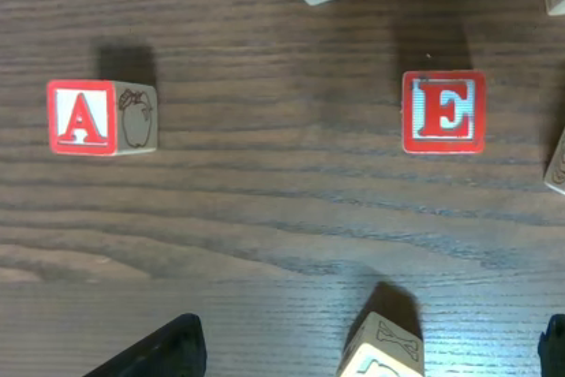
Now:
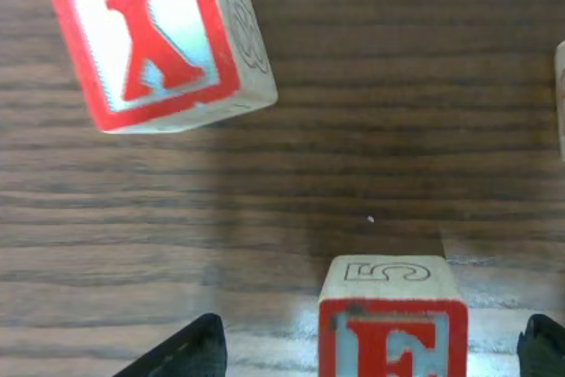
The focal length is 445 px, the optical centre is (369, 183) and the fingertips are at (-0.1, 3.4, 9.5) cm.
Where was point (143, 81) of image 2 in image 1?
out of view
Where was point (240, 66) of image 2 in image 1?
out of view
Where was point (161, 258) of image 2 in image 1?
[299, 85]
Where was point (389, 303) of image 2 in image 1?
[441, 74]
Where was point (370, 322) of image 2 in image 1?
[431, 85]
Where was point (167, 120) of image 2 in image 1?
out of view
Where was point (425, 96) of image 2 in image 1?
out of view
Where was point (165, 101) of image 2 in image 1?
out of view
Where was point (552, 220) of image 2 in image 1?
[542, 54]
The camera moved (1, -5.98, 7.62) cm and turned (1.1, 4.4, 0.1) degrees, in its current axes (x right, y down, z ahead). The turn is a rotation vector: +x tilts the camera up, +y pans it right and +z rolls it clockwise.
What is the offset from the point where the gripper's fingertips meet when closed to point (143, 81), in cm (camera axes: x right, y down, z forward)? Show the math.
Same point in image 1: out of view, so can't triangulate
Estimated depth ≈ 8.3 cm
Right of the camera = (x - centre x) * depth / focal length = (143 - 369) * 8.3 / 445 = -4.2 cm
Down from the camera = (y - centre y) * depth / focal length = (81 - 183) * 8.3 / 445 = -1.9 cm
From the fingertips = (right, down, depth) - fingertips = (-4.2, -1.9, 8.3) - (-0.1, 3.4, 9.5) = (-4.1, -5.3, -1.2) cm
Between the fingers? no
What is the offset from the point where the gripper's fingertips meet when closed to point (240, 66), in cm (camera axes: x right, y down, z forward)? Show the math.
Same point in image 1: out of view, so can't triangulate
Estimated depth ≈ 8.5 cm
Right of the camera = (x - centre x) * depth / focal length = (240 - 369) * 8.5 / 445 = -2.5 cm
Down from the camera = (y - centre y) * depth / focal length = (66 - 183) * 8.5 / 445 = -2.2 cm
From the fingertips = (right, down, depth) - fingertips = (-2.5, -2.2, 8.5) - (-0.1, 3.4, 9.5) = (-2.4, -5.6, -1.0) cm
Between the fingers? no
